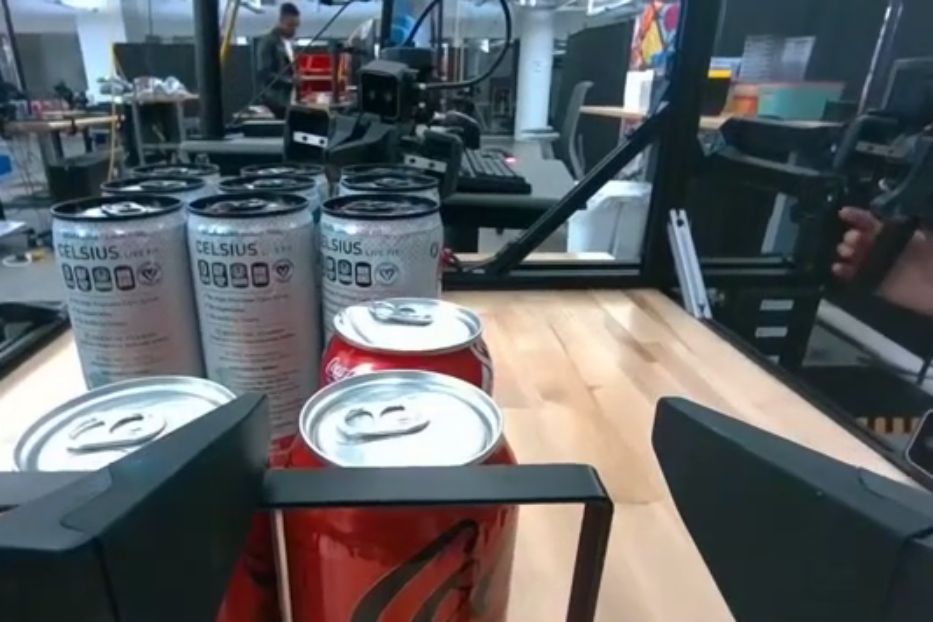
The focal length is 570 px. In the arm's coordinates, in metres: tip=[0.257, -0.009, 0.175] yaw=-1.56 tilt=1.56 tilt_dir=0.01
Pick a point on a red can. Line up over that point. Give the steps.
Red can: at (394, 568)
Going straight down, the gripper lands at: (462, 469)
Error right in the picture ≈ -0.014 m
Error up in the picture ≈ 0.004 m
Picture right, in the arm's axes = (cos(yaw), sin(yaw)) = (cos(-1.56), sin(-1.56)) = (0.011, -1.000)
Picture up, in the arm's axes = (-sin(yaw), cos(yaw)) = (1.000, 0.011)
Move = error right * picture right + error up * picture up = -0.014 * (0.011, -1.000) + 0.004 * (1.000, 0.011) = (0.004, 0.014) m
New position = tip + move = (0.257, -0.009) + (0.004, 0.014) = (0.261, 0.005) m
Length of the move = sqrt(0.004^2 + 0.014^2) = 0.015 m
Already lined up (within 0.02 m)? 0.015 < 0.02, so yes
